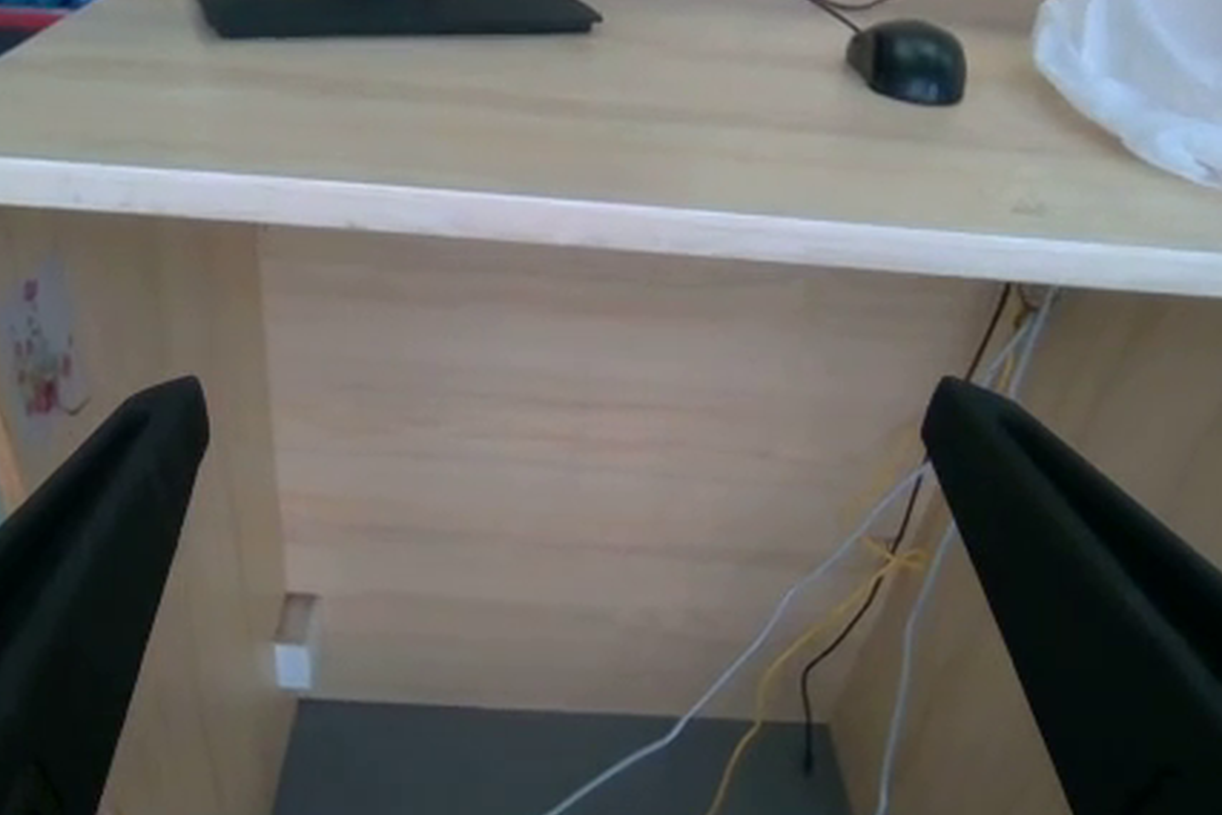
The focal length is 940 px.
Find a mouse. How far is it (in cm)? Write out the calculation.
Position in the image: (902, 53)
Edge pixels: (850, 63), (965, 63)
Span in pixels = 965 - 850 = 115 px
Actual span ≈ 6.0 cm
Distance from the camera = focal length · actual span / span in pixels = 940 · 6.0 / 115 = 49.0 cm
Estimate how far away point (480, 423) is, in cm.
99.3
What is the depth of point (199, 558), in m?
0.763
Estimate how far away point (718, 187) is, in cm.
38.3
